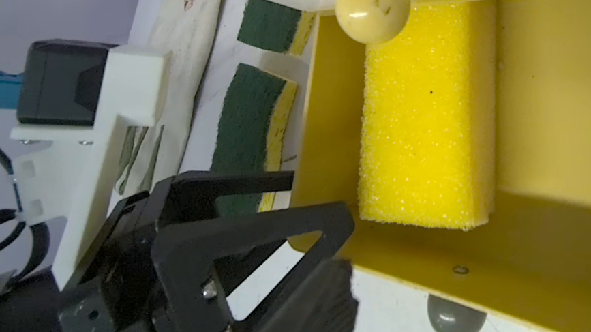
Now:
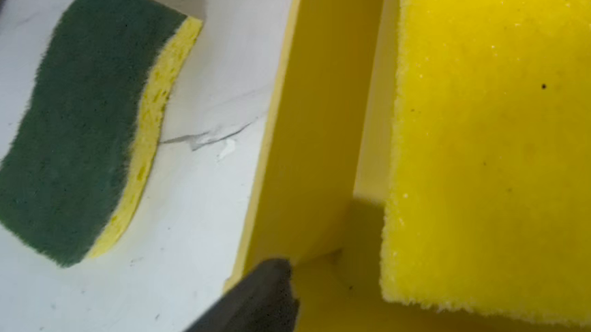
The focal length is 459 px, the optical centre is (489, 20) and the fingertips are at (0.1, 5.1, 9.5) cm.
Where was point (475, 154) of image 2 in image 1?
[399, 134]
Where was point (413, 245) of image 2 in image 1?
[371, 187]
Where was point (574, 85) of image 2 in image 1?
[446, 89]
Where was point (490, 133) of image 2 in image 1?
[405, 121]
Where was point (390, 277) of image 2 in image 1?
[362, 206]
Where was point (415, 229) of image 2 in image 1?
[372, 178]
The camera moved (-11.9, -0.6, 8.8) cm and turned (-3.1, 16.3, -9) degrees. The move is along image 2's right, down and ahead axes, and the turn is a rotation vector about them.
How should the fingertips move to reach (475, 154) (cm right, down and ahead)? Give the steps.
Same point in image 1: (399, 134)
Lens distortion: small
Corrected for the turn = (399, 134) rotated by (3.1, -16.3, 9) degrees = (236, 91)
Disparity in x = 236 - 475 = -239 px
Pixels from centre = 236 - 489 = -253 px
Depth = (focal length · move right - pixels from centre · move ahead) / disparity = (459 · (-11.9) - (-253) · 8.8) / (-239) = (-5462.1 - (-2226.4)) / (-239) = -3235.7 / (-239) = 13.5 cm
Right of the camera ≈ -0.4 cm
Down from the camera ≈ 3.7 cm
From the fingertips = (right, down, depth) - fingertips = (-0.4, 3.7, 13.5) - (0.1, 5.1, 9.5) = (-0.5, -1.4, 4.0) cm
Would the fingertips close on that exact spot? no
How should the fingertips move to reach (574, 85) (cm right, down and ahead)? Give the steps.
Same point in image 1: (446, 89)
Lens distortion: small
Corrected for the turn = (446, 89) rotated by (3.1, -16.3, 9) degrees = (299, 49)
Disparity in x = 299 - 574 = -275 px
Pixels from centre = 299 - 489 = -190 px
Depth = (focal length · move right - pixels from centre · move ahead) / disparity = (459 · (-11.9) - (-190) · 8.8) / (-275) = (-5462.1 - (-1672)) / (-275) = -3790.1 / (-275) = 13.8 cm
Right of the camera ≈ 2.6 cm
Down from the camera ≈ 1.8 cm
From the fingertips = (right, down, depth) - fingertips = (2.6, 1.8, 13.8) - (0.1, 5.1, 9.5) = (2.5, -3.3, 4.3) cm
Would the fingertips close on that exact spot? no
